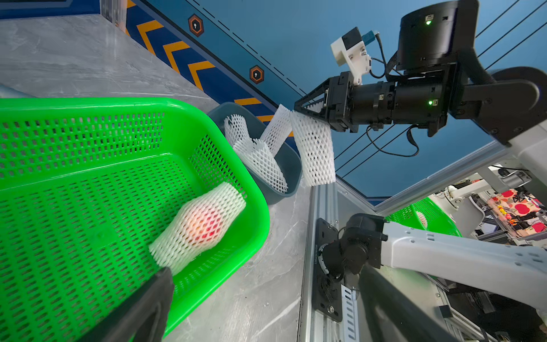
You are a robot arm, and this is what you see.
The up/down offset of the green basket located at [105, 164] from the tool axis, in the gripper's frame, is 4.1 cm down.
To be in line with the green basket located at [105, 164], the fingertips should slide 25.1 cm left.
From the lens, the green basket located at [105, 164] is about 29.6 cm away.
